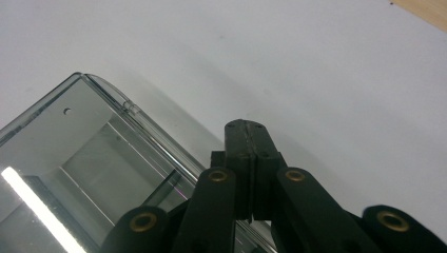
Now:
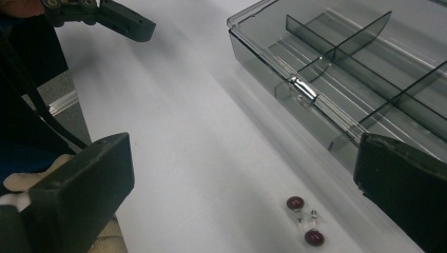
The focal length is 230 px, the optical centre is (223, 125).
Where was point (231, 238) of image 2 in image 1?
out of view
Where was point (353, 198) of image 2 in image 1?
out of view
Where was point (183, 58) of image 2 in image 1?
out of view
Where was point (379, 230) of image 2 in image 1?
out of view
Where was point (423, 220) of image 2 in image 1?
on the gripper
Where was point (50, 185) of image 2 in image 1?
on the gripper
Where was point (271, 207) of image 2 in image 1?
out of view
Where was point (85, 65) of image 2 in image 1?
out of view
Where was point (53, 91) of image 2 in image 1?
out of view
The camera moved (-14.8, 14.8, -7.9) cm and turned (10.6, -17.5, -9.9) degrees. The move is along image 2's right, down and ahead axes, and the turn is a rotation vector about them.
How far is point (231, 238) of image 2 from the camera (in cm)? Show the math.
Same point in image 1: out of view, so can't triangulate
Depth ~ 15.6 cm
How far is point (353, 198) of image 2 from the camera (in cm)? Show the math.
Same point in image 1: out of view, so can't triangulate
Depth ~ 15.1 cm
